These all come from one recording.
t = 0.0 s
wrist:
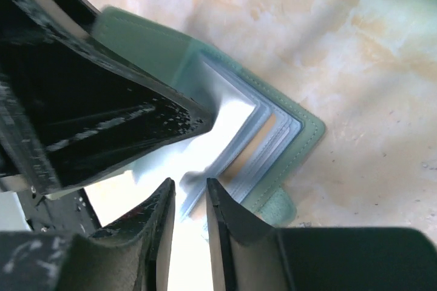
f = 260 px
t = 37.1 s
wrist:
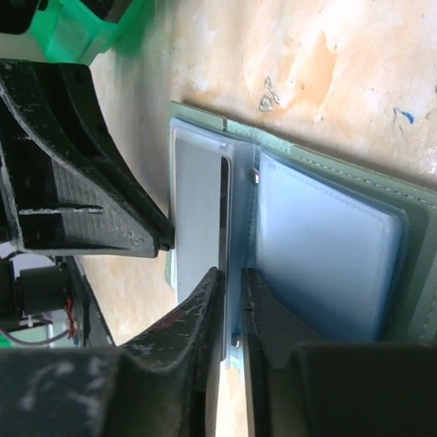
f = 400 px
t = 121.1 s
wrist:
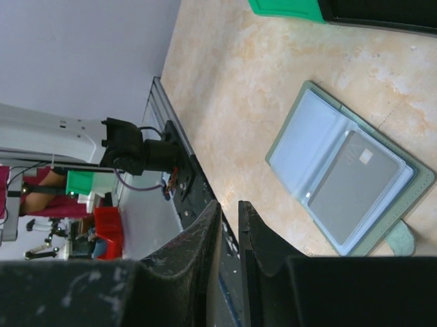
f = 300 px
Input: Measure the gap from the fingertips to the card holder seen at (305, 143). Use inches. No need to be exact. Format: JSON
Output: {"answer_in": 7}
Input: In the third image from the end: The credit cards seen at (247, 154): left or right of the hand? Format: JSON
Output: {"answer": "right"}
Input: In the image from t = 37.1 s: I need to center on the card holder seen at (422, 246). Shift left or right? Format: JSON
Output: {"answer": "right"}
